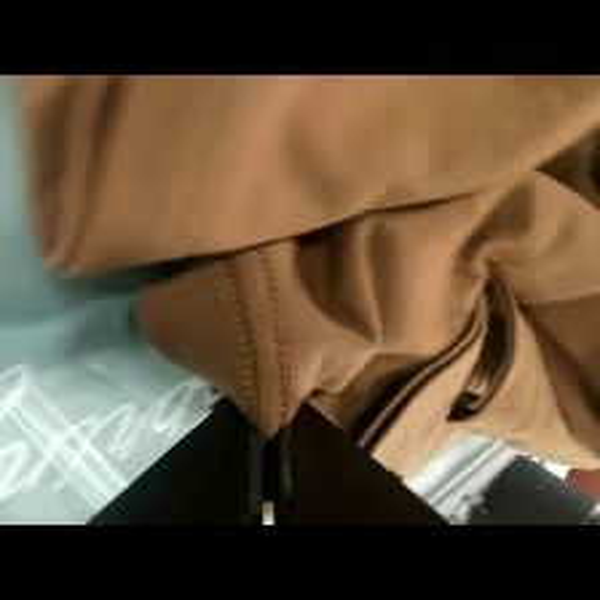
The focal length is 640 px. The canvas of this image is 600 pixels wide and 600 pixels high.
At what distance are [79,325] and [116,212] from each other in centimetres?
3.9

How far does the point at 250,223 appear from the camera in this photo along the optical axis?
0.421 ft

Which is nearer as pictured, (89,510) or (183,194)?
(183,194)

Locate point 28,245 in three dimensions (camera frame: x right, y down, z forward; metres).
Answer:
(-0.049, -0.013, 0.127)

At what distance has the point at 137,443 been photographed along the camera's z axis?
18.3 cm

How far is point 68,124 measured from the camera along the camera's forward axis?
0.113 meters

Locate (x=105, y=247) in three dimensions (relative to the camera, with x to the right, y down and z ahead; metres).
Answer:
(-0.033, -0.012, 0.122)

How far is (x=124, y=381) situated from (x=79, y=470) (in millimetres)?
27

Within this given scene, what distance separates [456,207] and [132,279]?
79 millimetres

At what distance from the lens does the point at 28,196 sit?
12.0 cm

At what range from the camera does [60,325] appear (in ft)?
0.467

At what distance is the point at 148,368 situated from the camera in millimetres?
171

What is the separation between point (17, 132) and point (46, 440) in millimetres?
78

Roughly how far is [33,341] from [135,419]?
0.152ft

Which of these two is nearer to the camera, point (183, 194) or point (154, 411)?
point (183, 194)

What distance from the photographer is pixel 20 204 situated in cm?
12.1

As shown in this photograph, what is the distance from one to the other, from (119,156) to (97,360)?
5.9 cm

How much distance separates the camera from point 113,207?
11.7 cm

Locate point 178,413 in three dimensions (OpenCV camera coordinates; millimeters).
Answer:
(-30, 31, 190)

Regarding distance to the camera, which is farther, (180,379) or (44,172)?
(180,379)

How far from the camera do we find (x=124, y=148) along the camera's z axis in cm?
11.4
